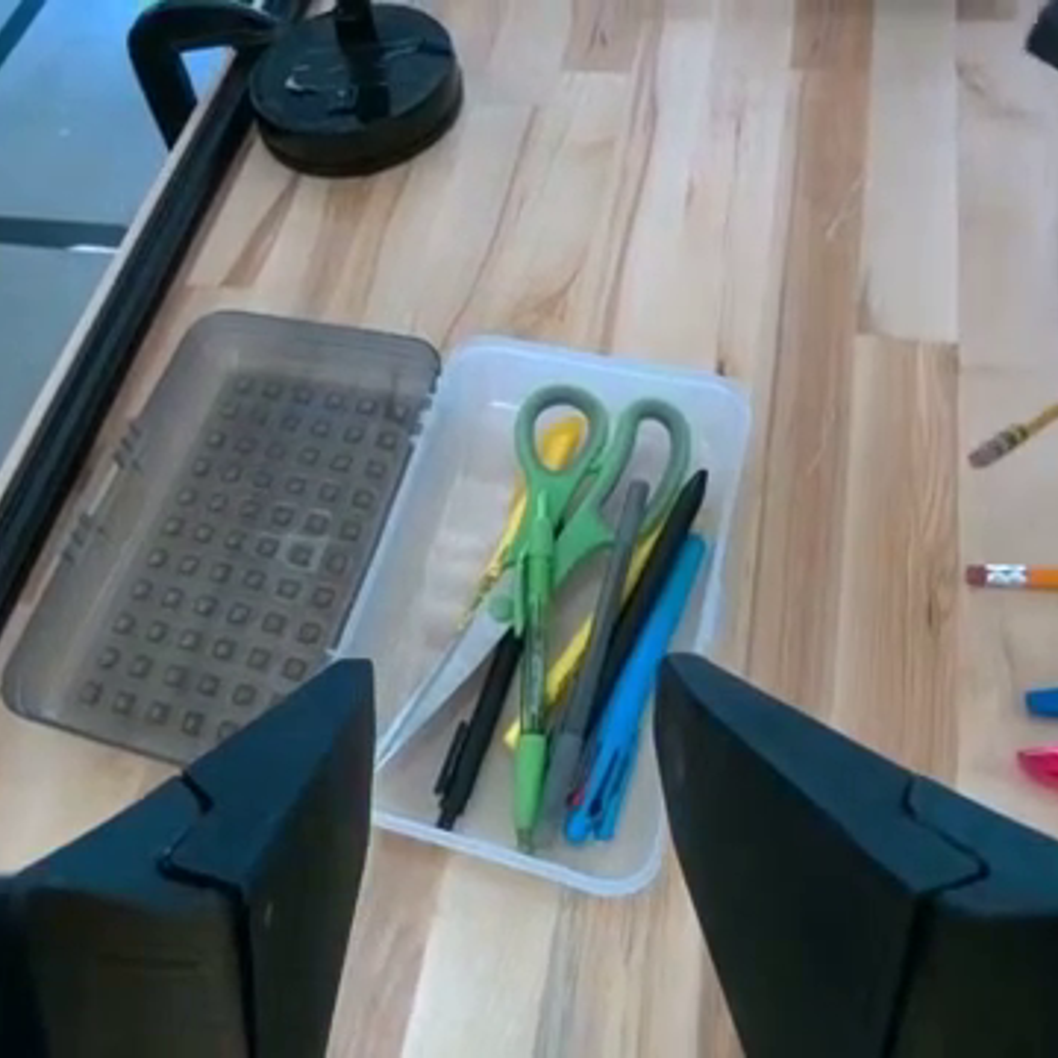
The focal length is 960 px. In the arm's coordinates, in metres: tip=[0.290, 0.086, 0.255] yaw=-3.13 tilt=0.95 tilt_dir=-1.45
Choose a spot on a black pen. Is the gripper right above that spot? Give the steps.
Black pen: pixel (474, 733)
Where the gripper would land: (581, 1013)
Offset right in the image ≈ -0.033 m
Offset up in the image ≈ 0.095 m
Image right, in the arm's axes = (cos(yaw), sin(yaw)) = (cos(-3.13), sin(-3.13)) = (-1.000, -0.012)
Image up, in the arm's axes = (-sin(yaw), cos(yaw)) = (0.012, -1.000)
Move = offset right × image right + offset up × image up = -0.033 × (-1.000, -0.012) + 0.095 × (0.012, -1.000) = (0.034, -0.095) m
Target = tip + move = (0.290, 0.086) + (0.034, -0.095) = (0.324, -0.009) m
Distance to move = √(0.034² + (-0.095)²) = 0.101 m
Lined up (within 0.02 m)? 0.101 ≥ 0.02, so no
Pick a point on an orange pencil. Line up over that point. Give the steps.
Orange pencil: pixel (991, 574)
Where the gripper would land: (581, 1013)
Offset right in the image ≈ 0.175 m
Offset up in the image ≈ 0.153 m
Image right, in the arm's axes = (cos(yaw), sin(yaw)) = (cos(-3.13), sin(-3.13)) = (-1.000, -0.012)
Image up, in the arm's axes = (-sin(yaw), cos(yaw)) = (0.012, -1.000)
Move = offset right × image right + offset up × image up = 0.175 × (-1.000, -0.012) + 0.153 × (0.012, -1.000) = (-0.173, -0.155) m
Target = tip + move = (0.290, 0.086) + (-0.173, -0.155) = (0.117, -0.069) m
Distance to move = √((-0.173)² + (-0.155)²) = 0.232 m
Lined up before moving (within 0.02 m)? 0.232 ≥ 0.02, so no
